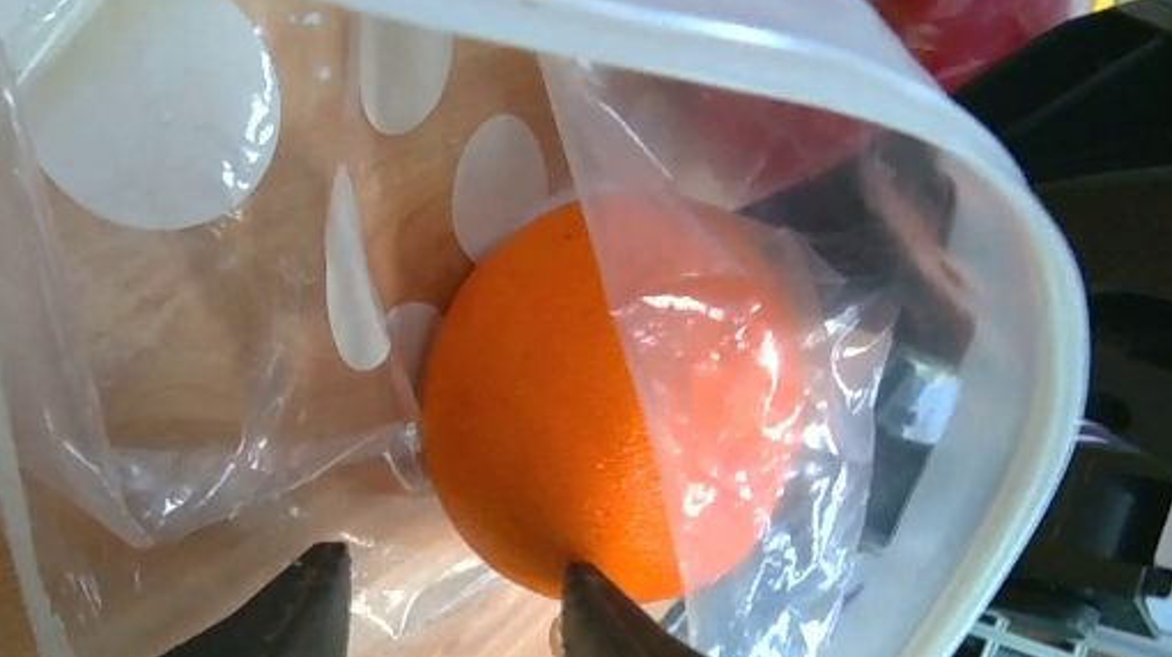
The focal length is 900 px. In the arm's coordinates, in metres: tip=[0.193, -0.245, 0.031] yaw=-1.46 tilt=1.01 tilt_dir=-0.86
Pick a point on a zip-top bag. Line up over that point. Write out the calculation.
Zip-top bag: pixel (143, 384)
Spot straight below the gripper: (337, 527)
Offset right in the image ≈ -0.037 m
Offset up in the image ≈ 0.035 m
Image right, in the arm's axes = (cos(yaw), sin(yaw)) = (cos(-1.46), sin(-1.46)) = (0.111, -0.994)
Image up, in the arm's axes = (-sin(yaw), cos(yaw)) = (0.994, 0.111)
Move = offset right × image right + offset up × image up = -0.037 × (0.111, -0.994) + 0.035 × (0.994, 0.111) = (0.031, 0.041) m
New position = tip + move = (0.193, -0.245) + (0.031, 0.041) = (0.224, -0.204) m
Distance to move = √(0.031² + 0.041²) = 0.051 m
Lined up to begin with (within 0.02 m)? 0.051 ≥ 0.02, so no
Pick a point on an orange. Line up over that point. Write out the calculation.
Orange: pixel (591, 442)
Spot straight below the gripper: (337, 527)
Offset right in the image ≈ 0.017 m
Offset up in the image ≈ 0.021 m
Image right, in the arm's axes = (cos(yaw), sin(yaw)) = (cos(-1.46), sin(-1.46)) = (0.111, -0.994)
Image up, in the arm's axes = (-sin(yaw), cos(yaw)) = (0.994, 0.111)
Move = offset right × image right + offset up × image up = 0.017 × (0.111, -0.994) + 0.021 × (0.994, 0.111) = (0.023, -0.015) m
New position = tip + move = (0.193, -0.245) + (0.023, -0.015) = (0.216, -0.260) m
Distance to move = √(0.023² + (-0.015)²) = 0.027 m
Lined up to begin with (within 0.02 m)? 0.027 ≥ 0.02, so no
